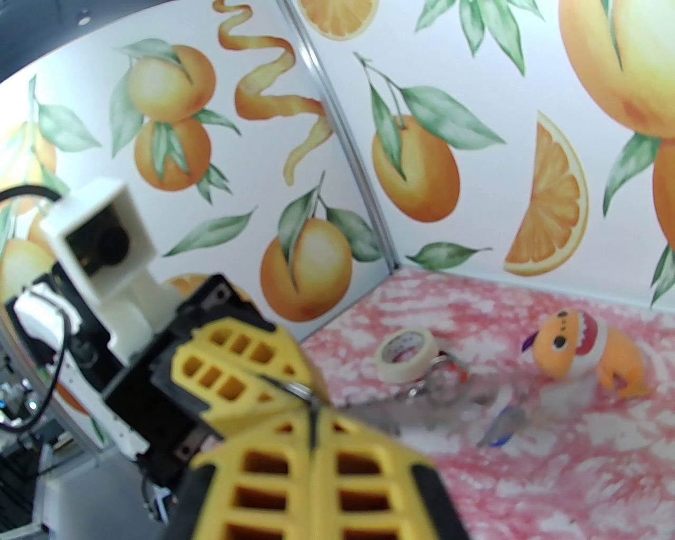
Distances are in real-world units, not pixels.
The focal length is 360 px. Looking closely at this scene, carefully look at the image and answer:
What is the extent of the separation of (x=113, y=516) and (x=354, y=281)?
88.8 cm

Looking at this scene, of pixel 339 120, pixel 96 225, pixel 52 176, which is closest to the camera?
pixel 96 225

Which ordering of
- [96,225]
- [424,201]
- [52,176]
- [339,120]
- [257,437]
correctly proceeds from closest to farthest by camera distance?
[257,437]
[96,225]
[52,176]
[424,201]
[339,120]

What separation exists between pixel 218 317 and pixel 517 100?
60.4 centimetres

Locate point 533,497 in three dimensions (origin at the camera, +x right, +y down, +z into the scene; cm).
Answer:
(26.2, 29.2, 27.2)

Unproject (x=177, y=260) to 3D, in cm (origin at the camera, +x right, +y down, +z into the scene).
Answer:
(-31.4, 1.3, 75.8)

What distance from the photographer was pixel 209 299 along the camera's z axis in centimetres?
18.4

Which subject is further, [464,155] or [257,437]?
[464,155]

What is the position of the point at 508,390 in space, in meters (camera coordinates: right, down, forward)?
(0.297, 0.209, 0.451)

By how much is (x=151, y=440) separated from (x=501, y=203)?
709 millimetres

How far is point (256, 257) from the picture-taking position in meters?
0.853

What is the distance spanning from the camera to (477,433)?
41.0 centimetres

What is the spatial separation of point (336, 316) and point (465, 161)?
1.774 ft

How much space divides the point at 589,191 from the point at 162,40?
96.4cm

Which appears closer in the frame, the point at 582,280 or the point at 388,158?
the point at 582,280

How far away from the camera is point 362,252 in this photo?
3.313 feet

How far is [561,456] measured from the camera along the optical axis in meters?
0.298

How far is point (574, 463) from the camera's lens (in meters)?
0.277

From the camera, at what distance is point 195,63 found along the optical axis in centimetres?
71.8

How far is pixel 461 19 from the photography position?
0.484 meters

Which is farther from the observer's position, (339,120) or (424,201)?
(339,120)

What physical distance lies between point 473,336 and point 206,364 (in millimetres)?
593

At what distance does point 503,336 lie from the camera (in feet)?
1.836
